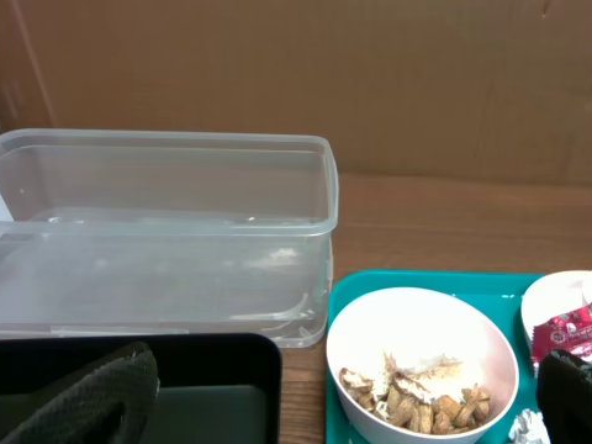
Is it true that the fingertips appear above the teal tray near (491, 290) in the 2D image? No
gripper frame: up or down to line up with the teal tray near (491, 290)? Down
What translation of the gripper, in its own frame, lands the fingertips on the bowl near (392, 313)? Right 3.3 cm, down 12.4 cm, forward 17.3 cm
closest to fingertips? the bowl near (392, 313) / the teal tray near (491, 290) The bowl
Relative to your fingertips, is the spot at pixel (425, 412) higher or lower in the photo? Lower
